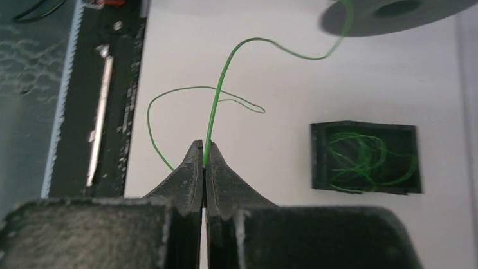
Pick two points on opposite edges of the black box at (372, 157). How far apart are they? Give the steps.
Physical size ≈ 18.3 cm
Opposite edges: (312, 156), (418, 158)
Size in pixels = √((418 − 312)² + (158 − 156)²) = 106 px
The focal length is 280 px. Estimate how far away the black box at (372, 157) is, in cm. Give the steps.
Depth = focal length × physical size / size in pixels = 280 × 18.3 / 106 = 48.3 cm
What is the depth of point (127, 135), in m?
0.494
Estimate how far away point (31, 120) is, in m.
0.473
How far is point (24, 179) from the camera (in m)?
0.457
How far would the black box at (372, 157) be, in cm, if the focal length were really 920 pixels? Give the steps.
Depth = focal length × physical size / size in pixels = 920 × 18.3 / 106 = 158.8 cm
